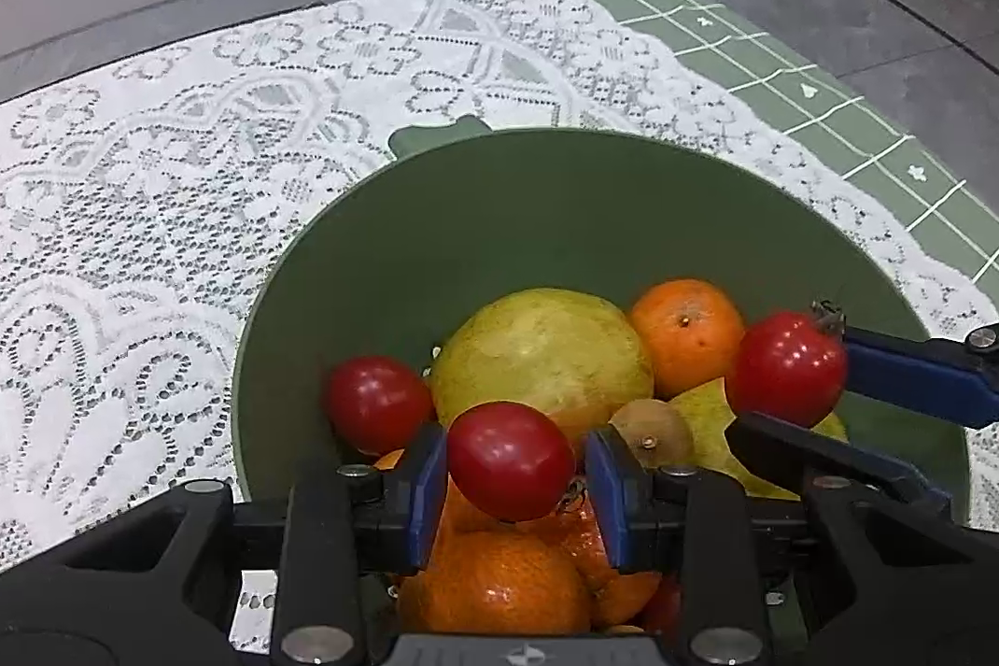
After rotating the image 180 degrees, is the large yellow-green fruit at pixel (x=546, y=353) on the right or left of the loose cherry tomato at pixel (x=376, y=405)? Return JSON.
=> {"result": "left"}
If this photo were printed on clear film and viewed from the front, would the large yellow-green fruit at pixel (x=546, y=353) be on the left or right of the loose cherry tomato at pixel (x=376, y=405)? Return JSON.
=> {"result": "right"}
If a depth image from this camera shows near things brighter, would the red cherry tomato at pixel (x=509, y=462) appear brighter than the orange at pixel (x=688, y=334)? Return JSON.
=> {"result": "yes"}
Suppose the image were accidentally flipped top-to-bottom. On which side of centre would the small brown fruit at pixel (x=651, y=433) then be, left or right? Return JSON.
=> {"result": "right"}
